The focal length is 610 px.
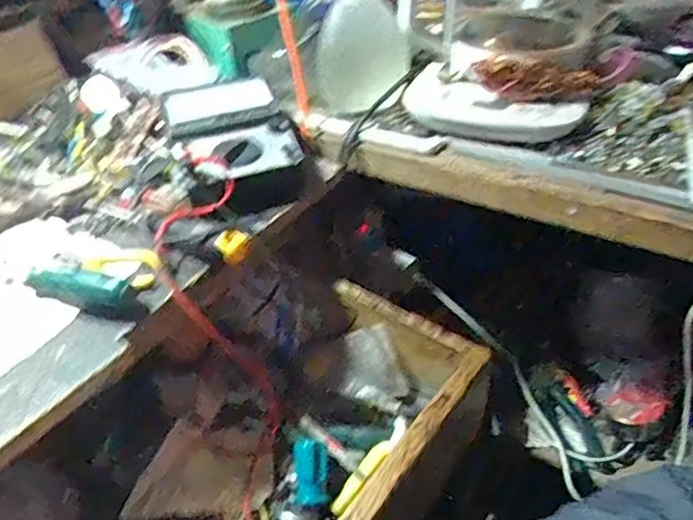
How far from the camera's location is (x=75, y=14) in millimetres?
695

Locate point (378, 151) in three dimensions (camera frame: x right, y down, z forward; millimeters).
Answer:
(32, -107, 603)

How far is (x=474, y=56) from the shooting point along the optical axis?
586mm

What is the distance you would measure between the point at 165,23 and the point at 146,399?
0.44 m

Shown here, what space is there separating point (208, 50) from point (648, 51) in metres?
0.49

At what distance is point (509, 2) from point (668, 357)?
46.1cm

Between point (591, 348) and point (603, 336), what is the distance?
29 mm

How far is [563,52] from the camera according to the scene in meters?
0.56

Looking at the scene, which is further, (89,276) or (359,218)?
(359,218)

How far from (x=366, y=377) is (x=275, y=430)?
9.9 cm

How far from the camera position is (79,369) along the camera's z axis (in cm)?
42.2

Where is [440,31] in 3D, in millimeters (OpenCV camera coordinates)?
(96, -232, 621)

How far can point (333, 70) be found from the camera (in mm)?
668

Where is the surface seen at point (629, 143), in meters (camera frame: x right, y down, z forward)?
(0.245, -0.101, 0.531)

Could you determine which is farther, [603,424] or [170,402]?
[603,424]

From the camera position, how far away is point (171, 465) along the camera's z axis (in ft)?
1.71

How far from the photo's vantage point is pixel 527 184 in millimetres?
530

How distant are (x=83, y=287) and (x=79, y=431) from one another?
0.13 m

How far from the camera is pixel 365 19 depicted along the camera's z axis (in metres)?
0.61

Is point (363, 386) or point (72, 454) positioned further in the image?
point (363, 386)

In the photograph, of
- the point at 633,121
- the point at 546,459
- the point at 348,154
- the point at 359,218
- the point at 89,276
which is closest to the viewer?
the point at 89,276

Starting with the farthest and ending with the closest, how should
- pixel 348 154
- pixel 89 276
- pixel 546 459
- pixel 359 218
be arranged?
pixel 546 459, pixel 359 218, pixel 348 154, pixel 89 276

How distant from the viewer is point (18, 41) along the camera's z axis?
0.68m
